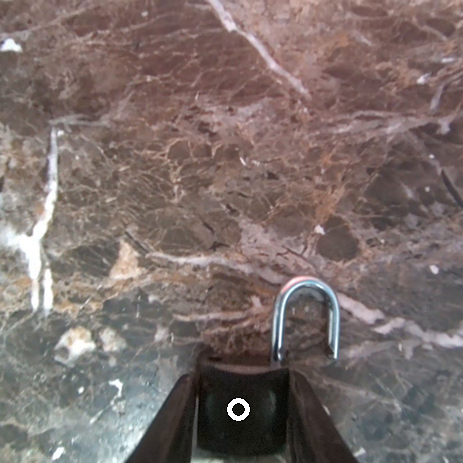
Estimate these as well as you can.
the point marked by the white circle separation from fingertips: 0.9 cm
